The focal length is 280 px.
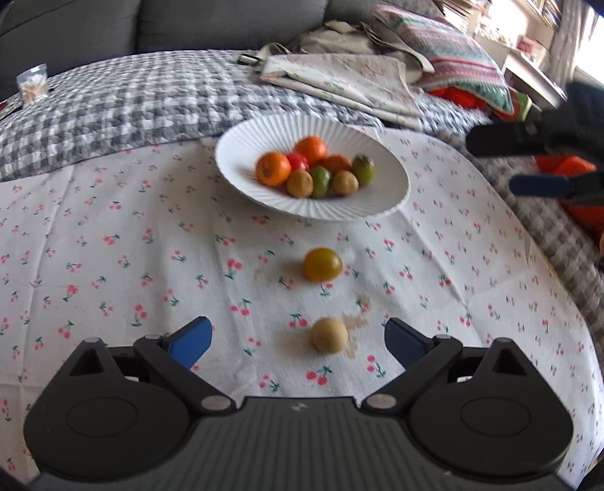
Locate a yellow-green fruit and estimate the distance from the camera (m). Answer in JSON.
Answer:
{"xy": [323, 264], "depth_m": 0.226}

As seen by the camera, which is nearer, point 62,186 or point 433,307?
point 433,307

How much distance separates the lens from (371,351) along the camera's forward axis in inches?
7.84

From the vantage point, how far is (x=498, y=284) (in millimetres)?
260

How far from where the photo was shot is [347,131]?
356 millimetres

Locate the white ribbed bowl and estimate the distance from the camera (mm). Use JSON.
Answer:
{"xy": [242, 151], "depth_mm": 300}

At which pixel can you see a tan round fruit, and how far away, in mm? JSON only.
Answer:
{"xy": [329, 335], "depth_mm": 186}

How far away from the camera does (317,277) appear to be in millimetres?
227

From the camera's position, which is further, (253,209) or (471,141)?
(253,209)

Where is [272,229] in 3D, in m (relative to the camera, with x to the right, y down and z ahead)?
(-0.024, -0.023, 0.267)

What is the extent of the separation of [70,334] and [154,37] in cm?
82.9

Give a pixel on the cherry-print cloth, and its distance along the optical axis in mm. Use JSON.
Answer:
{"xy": [113, 264], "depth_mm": 212}

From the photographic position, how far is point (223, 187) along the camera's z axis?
0.292 meters

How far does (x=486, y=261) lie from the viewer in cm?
28.2

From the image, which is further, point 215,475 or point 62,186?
point 62,186

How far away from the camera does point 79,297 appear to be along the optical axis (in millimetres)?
184

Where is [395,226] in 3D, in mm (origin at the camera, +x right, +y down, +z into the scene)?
(108, -30, 298)

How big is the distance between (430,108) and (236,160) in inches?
18.45

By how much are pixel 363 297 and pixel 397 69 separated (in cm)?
54.0

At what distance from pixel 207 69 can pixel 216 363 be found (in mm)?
508

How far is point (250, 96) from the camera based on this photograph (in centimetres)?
37.4
